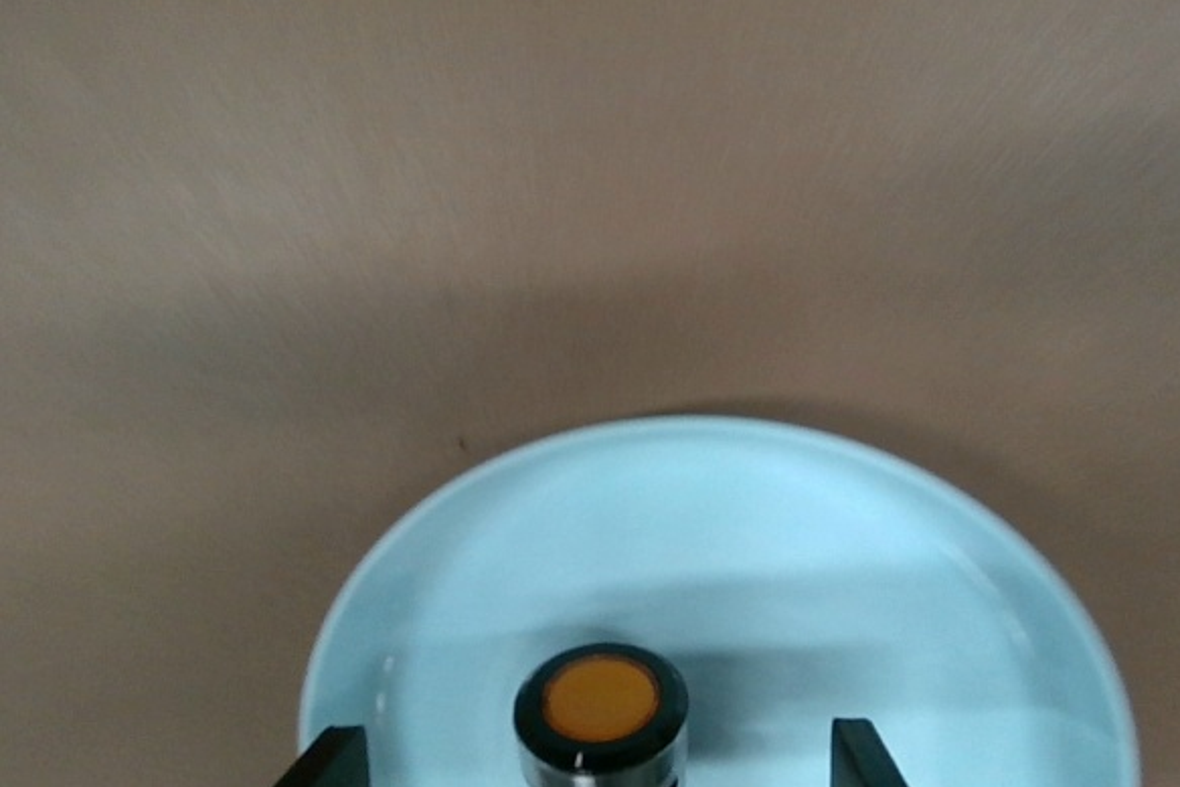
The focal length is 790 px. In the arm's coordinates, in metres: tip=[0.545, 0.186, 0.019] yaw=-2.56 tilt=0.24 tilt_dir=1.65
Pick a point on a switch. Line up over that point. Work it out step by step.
Switch: at (600, 727)
Spot straight below the gripper: (604, 740)
Error right in the image ~ 0.002 m
Error up in the image ~ 0.014 m
Image right, in the arm's axes = (cos(yaw), sin(yaw)) = (cos(-2.56), sin(-2.56)) = (-0.836, -0.549)
Image up, in the arm's axes = (-sin(yaw), cos(yaw)) = (0.549, -0.836)
Move = error right * image right + error up * image up = 0.002 * (-0.836, -0.549) + 0.014 * (0.549, -0.836) = (0.006, -0.013) m
Target = tip + move = (0.545, 0.186) + (0.006, -0.013) = (0.551, 0.173) m
Length of the move = sqrt(0.006**2 + (-0.013)**2) = 0.014 m
Already lined up (within 0.02 m)? 0.014 < 0.02, so yes
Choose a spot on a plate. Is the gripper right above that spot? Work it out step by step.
Plate: at (851, 557)
Spot straight below the gripper: (604, 740)
Error right in the image ~ 0.053 m
Error up in the image ~ 0.031 m
Image right, in the arm's axes = (cos(yaw), sin(yaw)) = (cos(-2.56), sin(-2.56)) = (-0.836, -0.549)
Image up, in the arm's axes = (-sin(yaw), cos(yaw)) = (0.549, -0.836)
Move = error right * image right + error up * image up = 0.053 * (-0.836, -0.549) + 0.031 * (0.549, -0.836) = (-0.027, -0.055) m
Target = tip + move = (0.545, 0.186) + (-0.027, -0.055) = (0.518, 0.131) m
Length of the move = sqrt((-0.027)**2 + (-0.055)**2) = 0.061 m
Lined up (within 0.02 m)? 0.061 >= 0.02, so no
